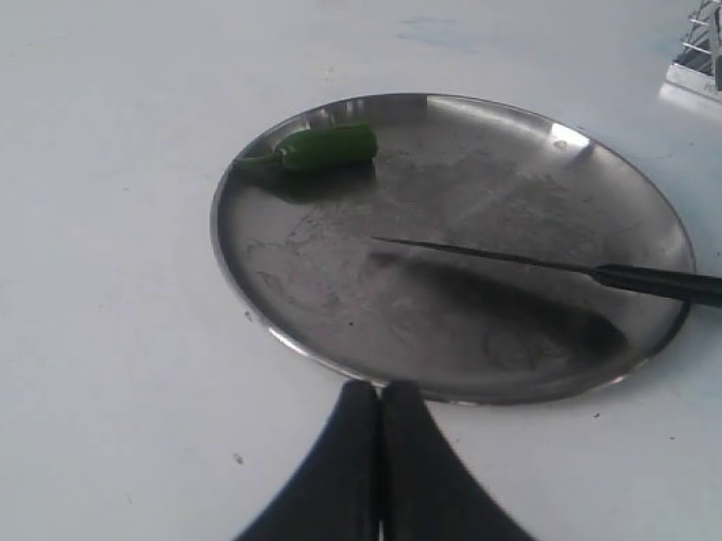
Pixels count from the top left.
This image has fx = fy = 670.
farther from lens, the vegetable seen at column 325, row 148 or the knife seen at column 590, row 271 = vegetable
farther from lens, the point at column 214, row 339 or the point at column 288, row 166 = point at column 288, row 166
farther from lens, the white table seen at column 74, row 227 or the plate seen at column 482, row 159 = plate
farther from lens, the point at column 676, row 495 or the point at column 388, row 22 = point at column 388, row 22
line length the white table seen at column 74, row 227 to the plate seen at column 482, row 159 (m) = 0.244
